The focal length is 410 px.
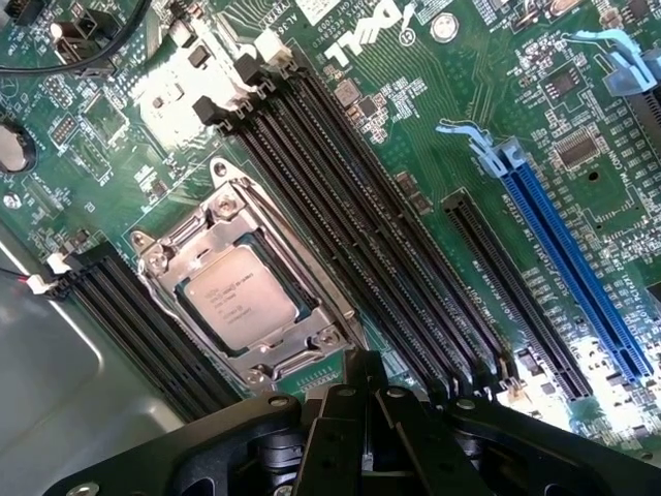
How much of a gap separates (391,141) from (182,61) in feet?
0.273

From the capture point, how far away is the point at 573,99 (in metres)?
0.124

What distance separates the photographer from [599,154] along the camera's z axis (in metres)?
0.128

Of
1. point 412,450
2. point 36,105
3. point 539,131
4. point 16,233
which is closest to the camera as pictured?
point 412,450

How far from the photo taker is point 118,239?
7.45 inches

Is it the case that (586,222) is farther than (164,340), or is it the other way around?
(164,340)

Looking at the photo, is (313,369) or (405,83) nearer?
(405,83)

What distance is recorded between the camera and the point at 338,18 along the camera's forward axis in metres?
0.132

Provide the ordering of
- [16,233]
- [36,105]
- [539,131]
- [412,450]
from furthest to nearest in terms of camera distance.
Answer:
[16,233] > [36,105] > [539,131] > [412,450]

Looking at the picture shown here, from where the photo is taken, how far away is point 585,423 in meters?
0.165

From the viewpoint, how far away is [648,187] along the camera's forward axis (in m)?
0.128

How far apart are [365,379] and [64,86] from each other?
0.547 feet

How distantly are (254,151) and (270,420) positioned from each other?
0.095 m

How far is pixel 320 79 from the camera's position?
0.140m

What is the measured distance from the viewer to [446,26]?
4.90 inches

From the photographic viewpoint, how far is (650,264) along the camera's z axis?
136 mm

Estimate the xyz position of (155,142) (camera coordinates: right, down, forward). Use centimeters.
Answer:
(-7.1, -4.5, 16.5)

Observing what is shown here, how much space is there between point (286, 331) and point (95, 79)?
0.422 ft

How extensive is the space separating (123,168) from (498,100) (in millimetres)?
150

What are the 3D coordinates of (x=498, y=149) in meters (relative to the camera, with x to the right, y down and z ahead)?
(0.053, -0.033, 0.128)

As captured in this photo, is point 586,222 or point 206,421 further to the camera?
point 586,222

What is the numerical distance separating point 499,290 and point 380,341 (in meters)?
0.056

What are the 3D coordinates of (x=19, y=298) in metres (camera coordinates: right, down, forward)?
(-0.150, 0.022, 0.194)
